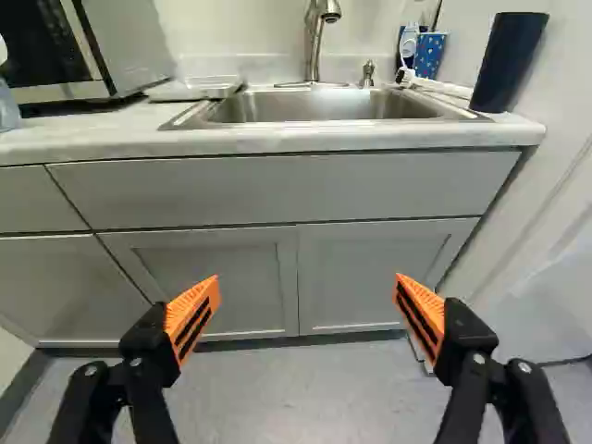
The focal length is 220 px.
**The point at 315,398 is how far from the camera?
[A] 0.18 meters
[B] 0.79 meters
[C] 0.37 meters**
B

**The point at 106,150 is how far from the camera?
[A] 0.09 meters
[B] 0.38 meters
[C] 0.19 meters**
B

**The point at 255,230 is how far from the camera?
[A] 0.98 meters
[B] 0.52 meters**
B

**The point at 378,240 is how far from the camera?
[A] 0.56 meters
[B] 2.33 meters
[C] 1.14 meters
[D] 4.75 meters**
A

**The point at 363,413 is how far from the camera?
[A] 0.76 meters
[B] 0.39 meters**
A

